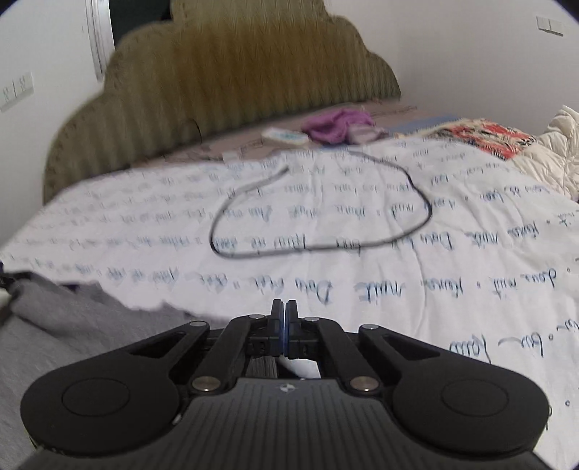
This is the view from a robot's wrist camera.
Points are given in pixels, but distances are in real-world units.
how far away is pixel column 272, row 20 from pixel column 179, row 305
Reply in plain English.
Straight line: 1.294 metres.
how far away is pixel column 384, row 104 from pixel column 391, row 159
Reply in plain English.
Straight line: 1.188 metres.
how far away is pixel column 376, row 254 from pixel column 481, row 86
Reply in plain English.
Straight line: 1.660 metres.
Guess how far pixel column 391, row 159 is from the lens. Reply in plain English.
Depth: 0.459 metres.
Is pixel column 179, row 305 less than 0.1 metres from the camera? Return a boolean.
false
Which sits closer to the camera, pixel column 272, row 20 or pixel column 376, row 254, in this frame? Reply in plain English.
I'd say pixel column 376, row 254.
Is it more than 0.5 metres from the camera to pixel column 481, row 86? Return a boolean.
true
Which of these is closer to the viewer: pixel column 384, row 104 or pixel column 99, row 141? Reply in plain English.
Should be pixel column 99, row 141.
